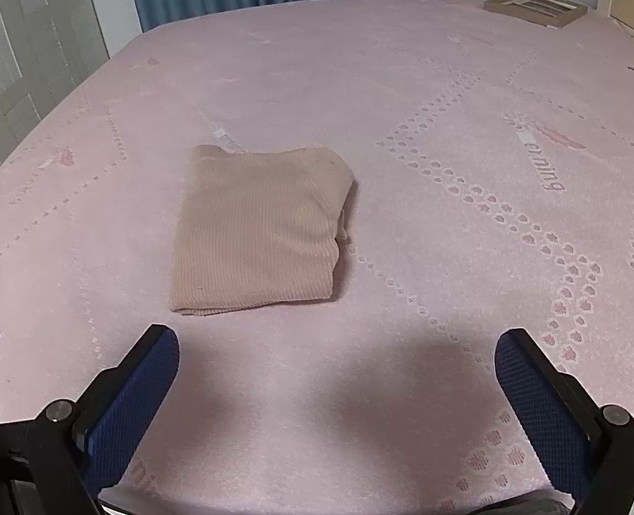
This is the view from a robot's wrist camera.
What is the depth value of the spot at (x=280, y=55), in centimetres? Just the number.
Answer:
101.1
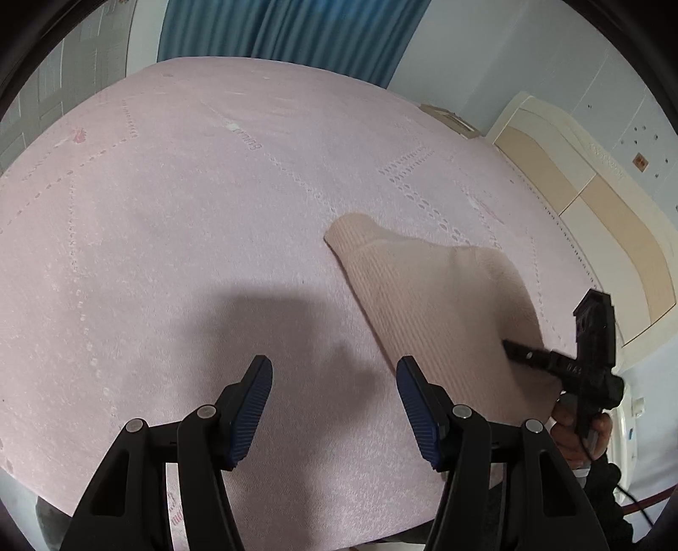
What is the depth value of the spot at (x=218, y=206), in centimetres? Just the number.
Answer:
27.0
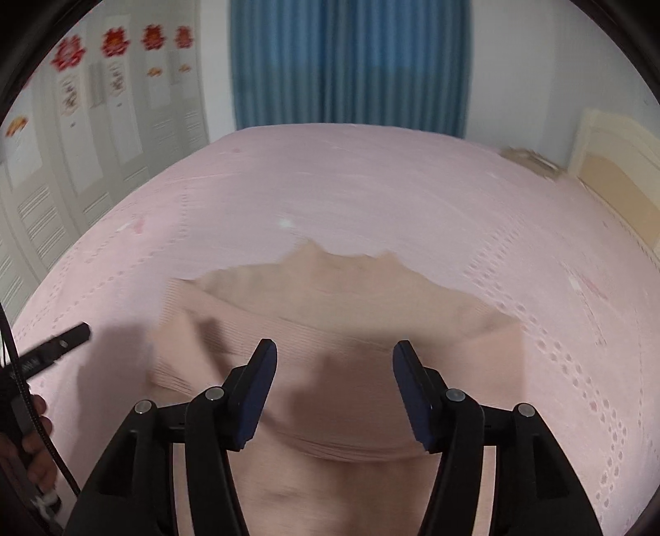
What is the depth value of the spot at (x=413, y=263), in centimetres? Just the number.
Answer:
34.4
